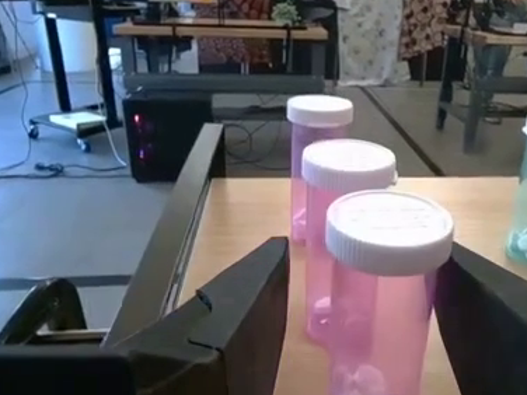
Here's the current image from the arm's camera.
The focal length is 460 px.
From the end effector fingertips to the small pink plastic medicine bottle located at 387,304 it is 0.023m.
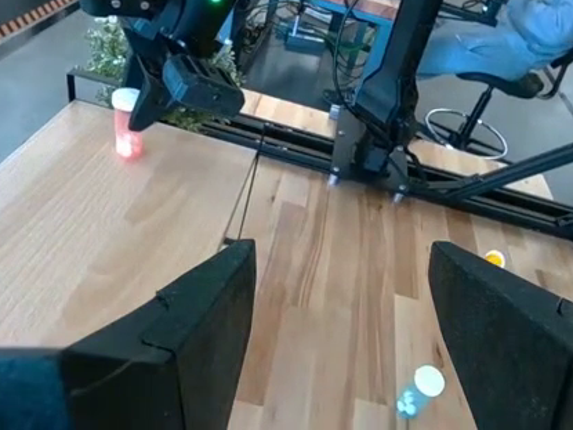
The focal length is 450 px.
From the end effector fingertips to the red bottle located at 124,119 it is 0.338m.
